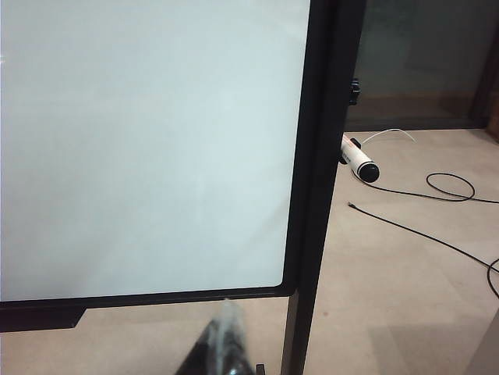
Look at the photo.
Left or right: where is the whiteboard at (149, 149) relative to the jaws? Left
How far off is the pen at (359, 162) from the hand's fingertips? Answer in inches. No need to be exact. Around 8 in
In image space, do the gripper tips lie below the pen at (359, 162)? Yes
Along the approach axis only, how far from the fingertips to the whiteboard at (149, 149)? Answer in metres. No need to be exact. Around 0.21 m
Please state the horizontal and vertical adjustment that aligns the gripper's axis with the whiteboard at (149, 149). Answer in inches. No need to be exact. 3 in left; 2 in down
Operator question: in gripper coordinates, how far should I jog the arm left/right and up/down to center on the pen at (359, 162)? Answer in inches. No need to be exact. 3 in right; 2 in down
